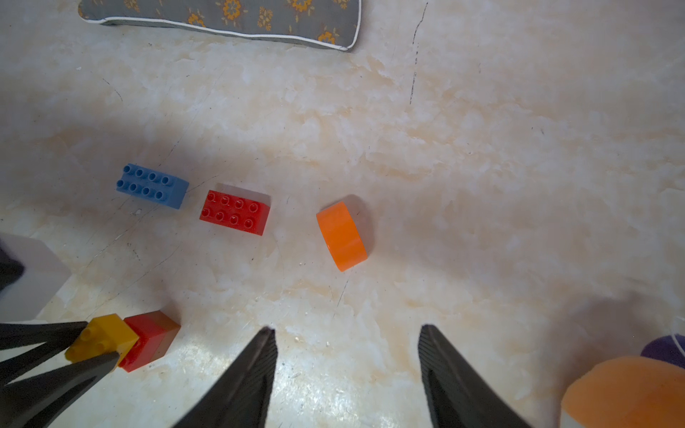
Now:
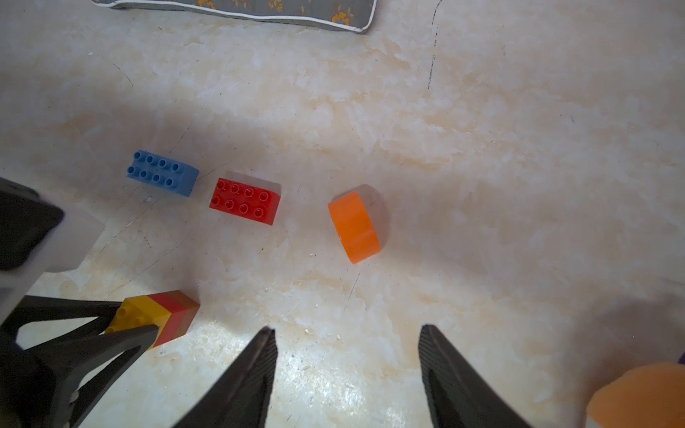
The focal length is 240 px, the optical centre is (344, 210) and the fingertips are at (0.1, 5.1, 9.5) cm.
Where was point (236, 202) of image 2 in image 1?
[226, 213]
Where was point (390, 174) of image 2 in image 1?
[375, 185]
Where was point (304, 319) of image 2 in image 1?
[294, 327]
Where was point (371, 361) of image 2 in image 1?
[360, 366]
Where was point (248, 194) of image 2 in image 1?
[238, 205]
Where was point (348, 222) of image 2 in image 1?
[336, 231]
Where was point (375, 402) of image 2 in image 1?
[364, 407]
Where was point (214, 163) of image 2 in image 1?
[204, 175]
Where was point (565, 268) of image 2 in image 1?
[539, 270]
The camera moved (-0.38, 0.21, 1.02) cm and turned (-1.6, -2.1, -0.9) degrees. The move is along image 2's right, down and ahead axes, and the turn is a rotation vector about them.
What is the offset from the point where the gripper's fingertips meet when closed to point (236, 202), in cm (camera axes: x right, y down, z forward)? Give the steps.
Same point in image 1: (226, 213)
Lens distortion: small
Corrected for the turn = (226, 213) rotated by (1.6, 2.1, 0.9) degrees = (237, 205)
Disparity in y = 205 − 202 = 3 px, too small to triangulate
Depth ≈ 25.2 cm
Right of the camera = (x − centre x) × depth / focal length = (236 − 344) × 25.2 / 240 = -11.3 cm
Down from the camera = (y − centre y) × depth / focal length = (202 − 210) × 25.2 / 240 = -0.8 cm
From the fingertips = (right, down, depth) − fingertips = (-11.3, -0.8, 25.2) − (0.1, 5.1, 9.5) = (-11.4, -5.9, 15.7) cm
If I closed now, would that point be between the fingertips? no
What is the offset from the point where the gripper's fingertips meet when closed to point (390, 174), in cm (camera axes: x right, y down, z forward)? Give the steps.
Same point in image 1: (375, 185)
Lens distortion: small
Corrected for the turn = (375, 185) rotated by (1.6, 2.1, 0.9) degrees = (385, 179)
Disparity in x = 385 − 390 = -5 px, too small to triangulate
Depth ≈ 26.4 cm
Right of the camera ≈ 5.0 cm
Down from the camera ≈ -3.7 cm
From the fingertips = (right, down, depth) − fingertips = (5.0, -3.7, 26.4) − (0.1, 5.1, 9.5) = (4.9, -8.8, 16.9) cm
If I closed now, would that point be between the fingertips? no
